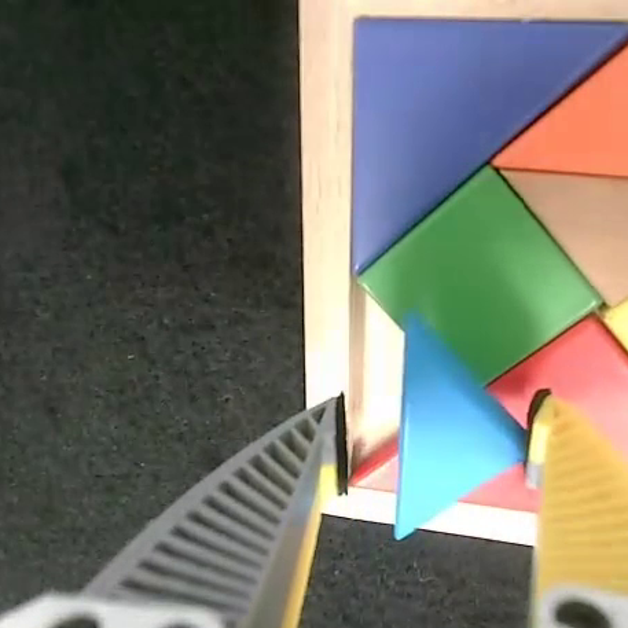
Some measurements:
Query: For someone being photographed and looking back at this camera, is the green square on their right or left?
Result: left
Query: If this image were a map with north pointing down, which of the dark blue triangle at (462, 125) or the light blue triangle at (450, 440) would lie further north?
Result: the light blue triangle
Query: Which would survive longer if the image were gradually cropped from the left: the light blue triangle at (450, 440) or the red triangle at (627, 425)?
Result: the red triangle
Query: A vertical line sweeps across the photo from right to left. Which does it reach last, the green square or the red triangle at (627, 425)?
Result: the green square
